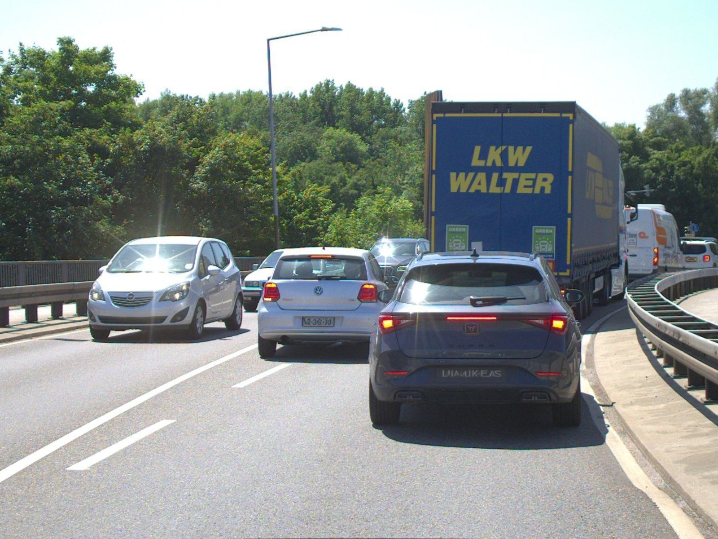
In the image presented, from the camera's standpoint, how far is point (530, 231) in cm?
2724

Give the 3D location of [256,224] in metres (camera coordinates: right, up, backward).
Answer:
(-3.54, 1.54, -52.68)

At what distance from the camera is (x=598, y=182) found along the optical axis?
2906 centimetres

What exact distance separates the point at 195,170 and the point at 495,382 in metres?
41.6

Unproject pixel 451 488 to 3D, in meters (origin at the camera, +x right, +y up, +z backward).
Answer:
(0.58, -1.37, -9.72)

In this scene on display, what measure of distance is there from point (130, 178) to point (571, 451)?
41.1m

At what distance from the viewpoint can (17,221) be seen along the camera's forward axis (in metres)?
48.0

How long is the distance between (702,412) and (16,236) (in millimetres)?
38407

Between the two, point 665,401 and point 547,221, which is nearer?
point 665,401

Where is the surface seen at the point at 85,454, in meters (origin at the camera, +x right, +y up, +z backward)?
(-1.99, -1.34, -11.16)

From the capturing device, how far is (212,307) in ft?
77.8

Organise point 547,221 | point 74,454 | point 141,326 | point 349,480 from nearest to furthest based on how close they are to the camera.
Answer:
point 349,480, point 74,454, point 141,326, point 547,221

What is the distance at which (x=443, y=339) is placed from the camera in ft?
38.5

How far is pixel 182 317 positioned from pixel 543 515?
15.0m

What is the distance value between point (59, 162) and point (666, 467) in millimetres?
41198

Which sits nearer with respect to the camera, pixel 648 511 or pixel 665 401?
pixel 648 511

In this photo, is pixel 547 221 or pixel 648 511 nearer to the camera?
pixel 648 511

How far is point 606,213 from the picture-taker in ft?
103

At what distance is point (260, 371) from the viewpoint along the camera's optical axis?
60.0 feet

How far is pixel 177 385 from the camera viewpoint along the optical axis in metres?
16.5

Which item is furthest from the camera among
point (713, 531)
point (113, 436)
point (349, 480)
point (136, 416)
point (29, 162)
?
point (29, 162)

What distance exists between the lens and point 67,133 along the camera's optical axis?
4986cm

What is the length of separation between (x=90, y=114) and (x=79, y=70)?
6.94 ft
